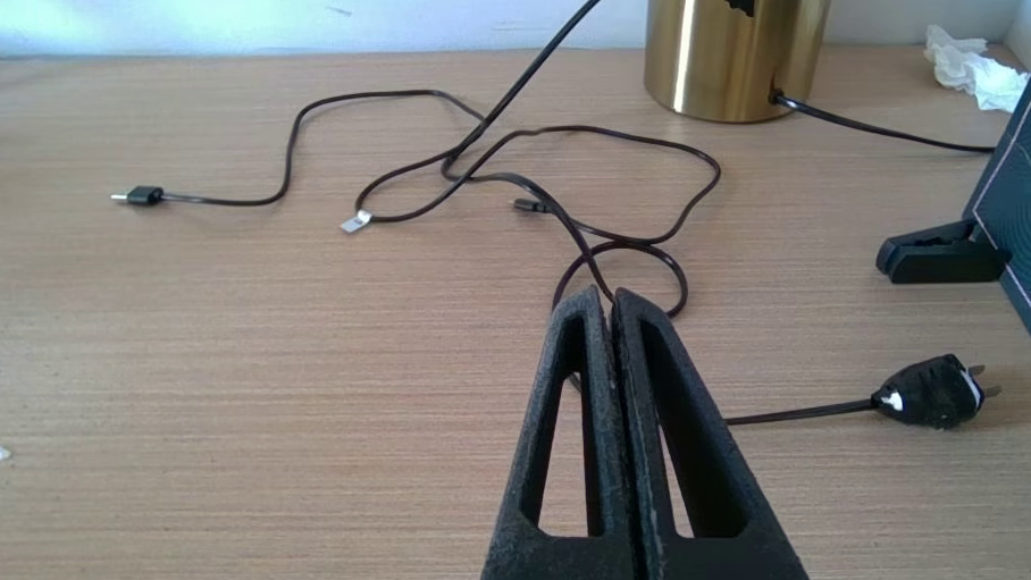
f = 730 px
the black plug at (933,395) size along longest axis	0.045 meters
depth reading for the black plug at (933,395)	0.320 meters
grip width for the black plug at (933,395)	0.031 meters
